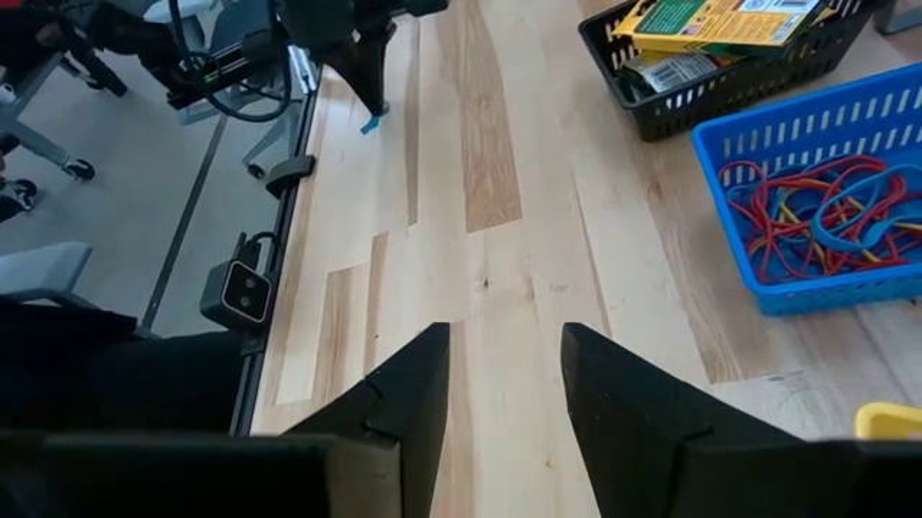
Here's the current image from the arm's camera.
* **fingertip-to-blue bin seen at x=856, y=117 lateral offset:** right by 0.21 meters
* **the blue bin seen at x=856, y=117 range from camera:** 0.26 meters
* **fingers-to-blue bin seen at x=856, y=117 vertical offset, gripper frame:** up by 0.04 meters
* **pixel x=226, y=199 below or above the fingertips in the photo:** above
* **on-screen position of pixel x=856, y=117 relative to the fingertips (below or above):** above
